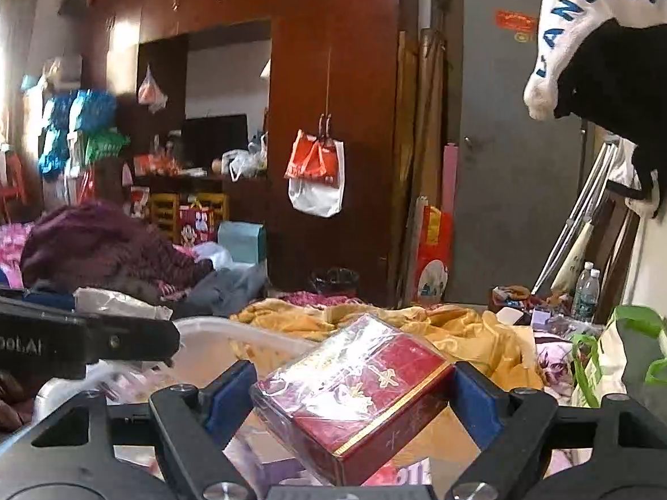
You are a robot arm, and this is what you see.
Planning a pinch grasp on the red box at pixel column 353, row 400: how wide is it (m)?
0.049 m.

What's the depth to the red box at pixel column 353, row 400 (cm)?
11.1 cm.

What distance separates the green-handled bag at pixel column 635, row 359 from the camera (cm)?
57.6 cm.

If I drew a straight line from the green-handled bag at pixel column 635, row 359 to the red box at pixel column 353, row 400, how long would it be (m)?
0.667 m.

